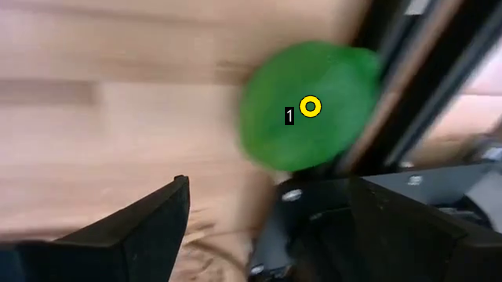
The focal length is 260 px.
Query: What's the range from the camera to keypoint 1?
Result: ~10 cm
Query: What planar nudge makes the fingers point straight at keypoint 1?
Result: 1 cm to the right, 3 cm up
